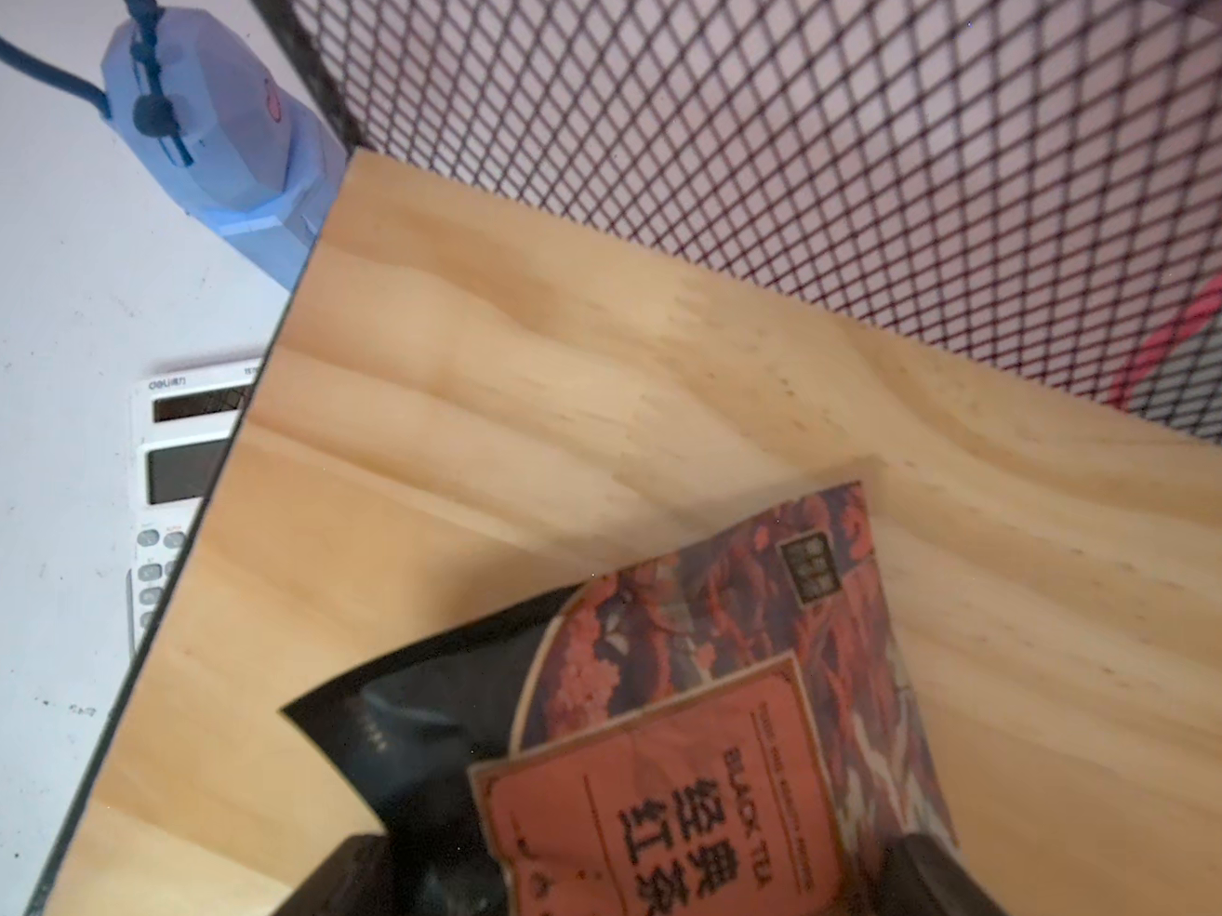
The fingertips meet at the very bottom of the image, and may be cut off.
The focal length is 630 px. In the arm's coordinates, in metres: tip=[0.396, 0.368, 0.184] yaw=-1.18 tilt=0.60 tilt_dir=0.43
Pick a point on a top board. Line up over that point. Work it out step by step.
Top board: at (656, 347)
Spot straight below the gripper: (662, 861)
Error right in the picture ≈ -0.002 m
Error up in the picture ≈ 0.081 m
Picture right, in the arm's axes = (cos(yaw), sin(yaw)) = (cos(-1.18), sin(-1.18)) = (0.381, -0.925)
Picture up, in the arm's axes = (-sin(yaw), cos(yaw)) = (0.925, 0.381)
Move = error right · picture right + error up · picture up = -0.002 · (0.381, -0.925) + 0.081 · (0.925, 0.381) = (0.074, 0.033) m
Goal = tip + move = (0.396, 0.368) + (0.074, 0.033) = (0.470, 0.401) m
Distance to move = √(0.074² + 0.033²) = 0.081 m
Lined up before moving (within 0.02 m)? 0.081 ≥ 0.02, so no
